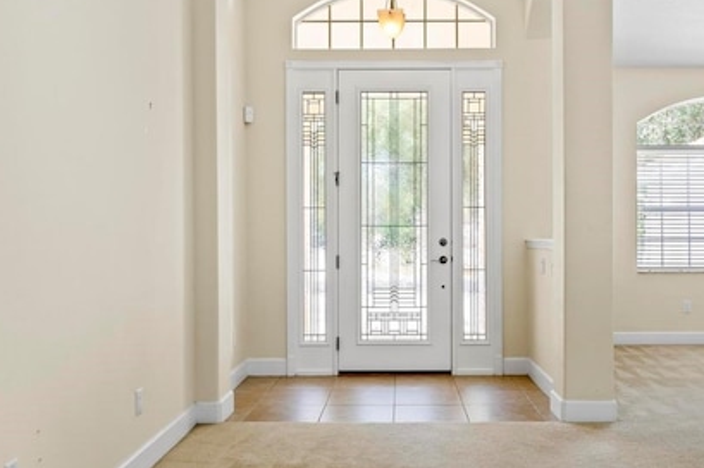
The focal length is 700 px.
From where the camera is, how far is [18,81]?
2.21 metres

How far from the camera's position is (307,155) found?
18.4 feet

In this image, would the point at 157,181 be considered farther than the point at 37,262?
Yes

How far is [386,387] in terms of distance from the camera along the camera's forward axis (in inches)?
201

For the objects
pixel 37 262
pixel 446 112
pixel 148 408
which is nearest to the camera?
pixel 37 262

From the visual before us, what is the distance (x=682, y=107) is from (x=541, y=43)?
2.35 metres

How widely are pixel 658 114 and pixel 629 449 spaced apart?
4.47 meters

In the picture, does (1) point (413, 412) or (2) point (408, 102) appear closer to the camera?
(1) point (413, 412)

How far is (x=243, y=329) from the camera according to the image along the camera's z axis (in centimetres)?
552

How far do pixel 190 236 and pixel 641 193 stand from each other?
4849mm

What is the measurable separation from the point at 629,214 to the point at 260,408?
425cm

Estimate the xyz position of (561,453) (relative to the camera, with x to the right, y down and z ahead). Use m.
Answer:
(1.05, 1.10, 3.44)

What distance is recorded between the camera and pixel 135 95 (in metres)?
3.19

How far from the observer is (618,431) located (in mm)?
3814

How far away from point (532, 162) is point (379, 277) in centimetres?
153

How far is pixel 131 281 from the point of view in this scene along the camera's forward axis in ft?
10.2

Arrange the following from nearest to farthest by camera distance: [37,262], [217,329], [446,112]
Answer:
[37,262] → [217,329] → [446,112]

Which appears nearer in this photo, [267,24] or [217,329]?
[217,329]

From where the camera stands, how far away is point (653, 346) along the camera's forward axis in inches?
264

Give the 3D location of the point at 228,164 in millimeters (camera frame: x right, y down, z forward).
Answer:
(-746, -422, 4275)

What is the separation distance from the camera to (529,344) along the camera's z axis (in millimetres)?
5453

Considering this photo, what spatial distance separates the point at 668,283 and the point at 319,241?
3.66 m

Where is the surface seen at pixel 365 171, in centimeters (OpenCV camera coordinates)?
(11, -50, 557)
